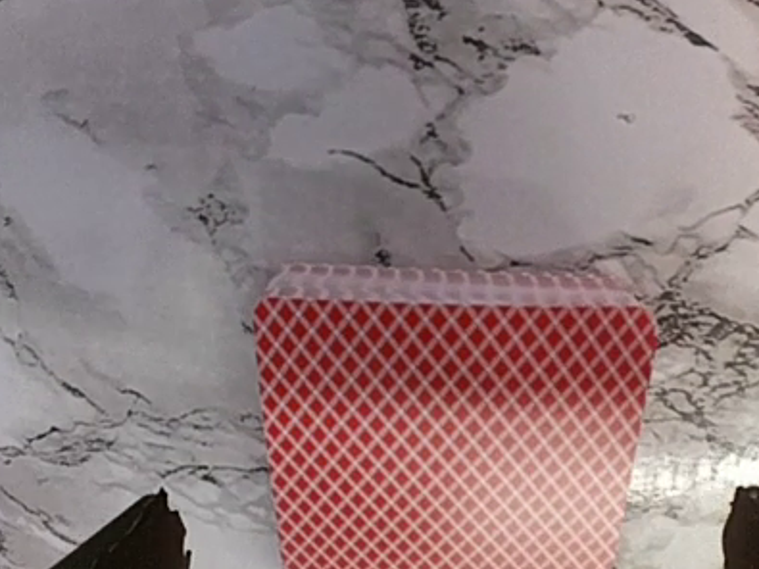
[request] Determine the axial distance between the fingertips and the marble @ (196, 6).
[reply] 1.8 in.
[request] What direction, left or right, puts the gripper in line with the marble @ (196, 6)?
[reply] Left.
